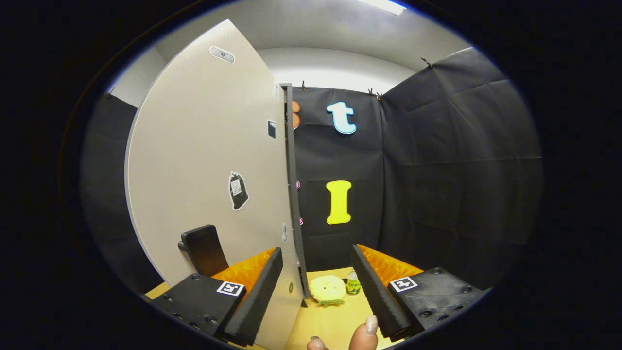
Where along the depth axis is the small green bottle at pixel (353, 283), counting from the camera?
about 0.520 metres
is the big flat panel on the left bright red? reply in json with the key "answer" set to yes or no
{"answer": "no"}
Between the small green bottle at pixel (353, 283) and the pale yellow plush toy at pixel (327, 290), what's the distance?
about 0.113 metres
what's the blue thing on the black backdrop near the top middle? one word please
letter
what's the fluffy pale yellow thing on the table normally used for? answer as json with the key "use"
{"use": "playing or cuddling"}
